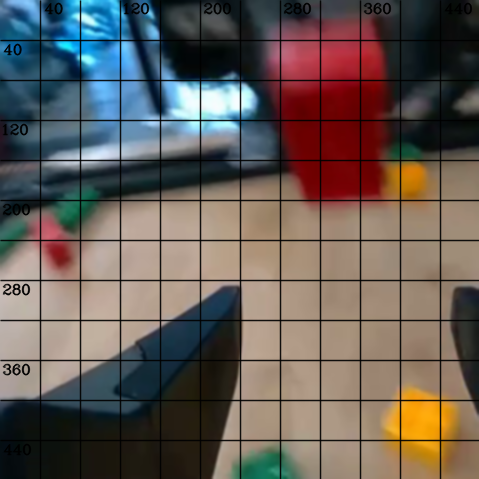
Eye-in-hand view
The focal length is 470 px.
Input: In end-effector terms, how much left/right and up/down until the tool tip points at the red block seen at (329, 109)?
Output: Left: 0.3 centimetres and up: 4.3 centimetres
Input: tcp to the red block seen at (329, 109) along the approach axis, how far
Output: 4.5 centimetres
